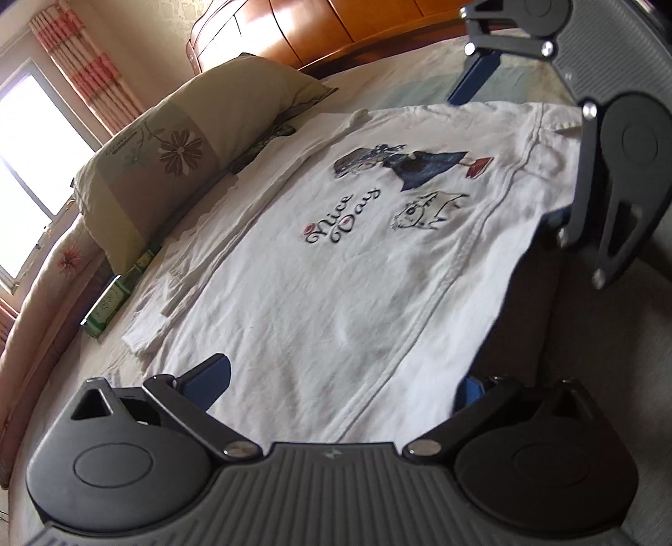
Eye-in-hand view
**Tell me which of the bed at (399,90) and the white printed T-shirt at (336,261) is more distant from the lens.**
Looks like the bed.

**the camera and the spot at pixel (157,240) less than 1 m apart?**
yes

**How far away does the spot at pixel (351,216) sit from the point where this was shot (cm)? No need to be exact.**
The depth is 26 cm.

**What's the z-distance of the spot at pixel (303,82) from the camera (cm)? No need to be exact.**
Maybe 64 cm.

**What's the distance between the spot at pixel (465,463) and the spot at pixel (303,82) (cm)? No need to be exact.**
~79 cm

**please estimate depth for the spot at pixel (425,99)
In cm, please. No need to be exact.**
Roughly 35 cm.

